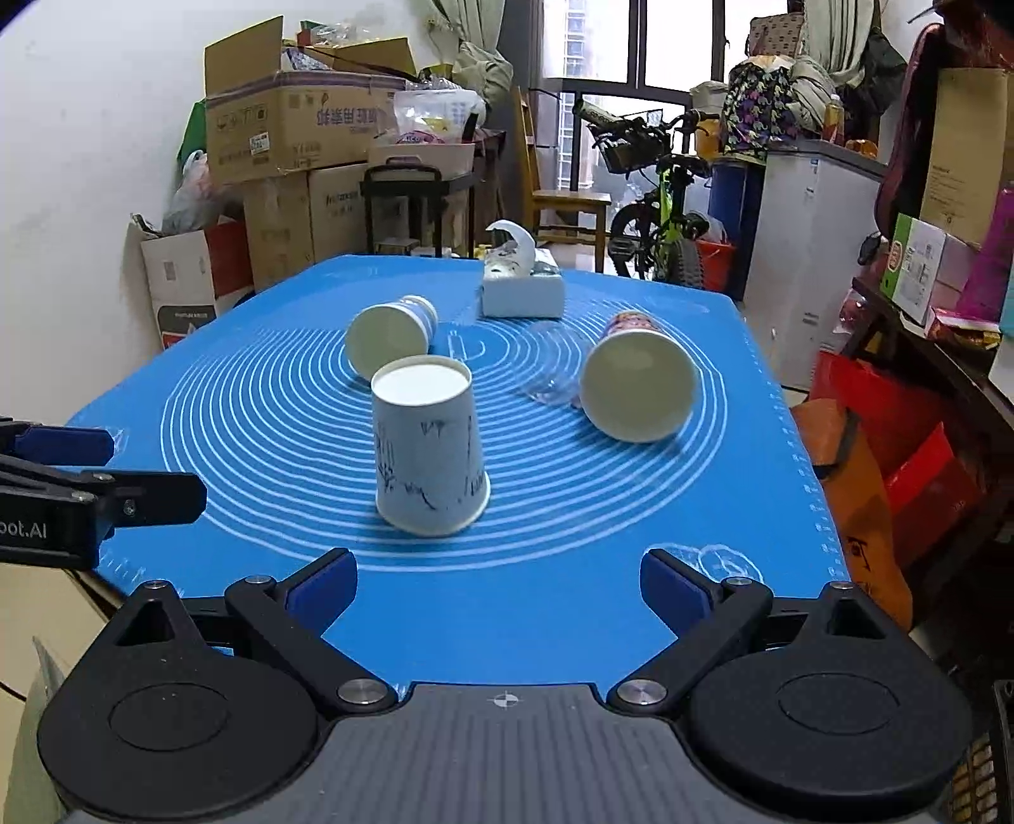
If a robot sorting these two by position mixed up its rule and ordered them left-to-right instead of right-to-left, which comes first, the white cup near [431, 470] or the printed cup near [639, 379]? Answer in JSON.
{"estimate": "the white cup"}
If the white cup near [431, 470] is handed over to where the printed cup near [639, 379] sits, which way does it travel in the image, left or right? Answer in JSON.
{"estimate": "right"}
